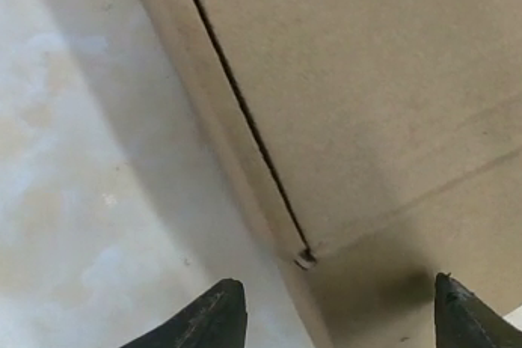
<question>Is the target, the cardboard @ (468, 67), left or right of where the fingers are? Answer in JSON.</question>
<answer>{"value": "right"}</answer>
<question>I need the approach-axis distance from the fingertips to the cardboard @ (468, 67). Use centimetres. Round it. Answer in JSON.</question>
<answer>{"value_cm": 4}</answer>
